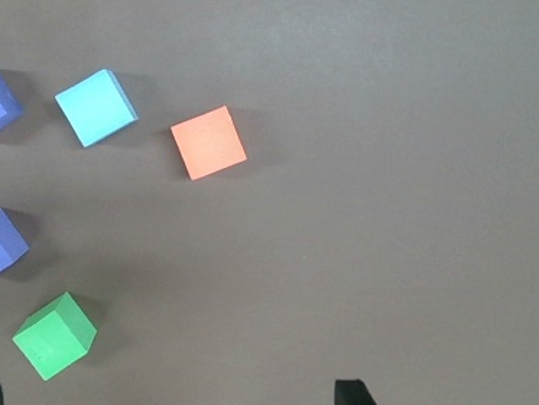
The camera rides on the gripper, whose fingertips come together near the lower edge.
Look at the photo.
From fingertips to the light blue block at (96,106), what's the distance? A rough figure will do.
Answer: 18 in.
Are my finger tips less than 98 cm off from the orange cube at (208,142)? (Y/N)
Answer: Y.
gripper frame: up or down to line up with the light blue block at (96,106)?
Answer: Up.
